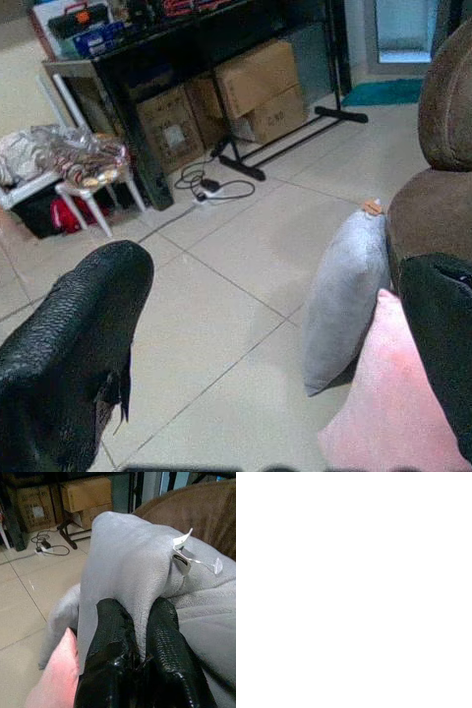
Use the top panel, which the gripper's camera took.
* **the white chair near (46, 181) depth value (metres):** 1.80
* **sensor-to-spot at pixel (469, 254) distance (metres):** 0.61
* **the spot at pixel (212, 403) depth (from camera) (metres):** 0.98
* **measured depth of the spot at pixel (94, 184) (metres):** 1.60
* **the spot at pixel (141, 449) depth value (metres):** 0.93
* **range the spot at pixel (141, 449) to the white chair near (46, 181) (metres):** 1.31
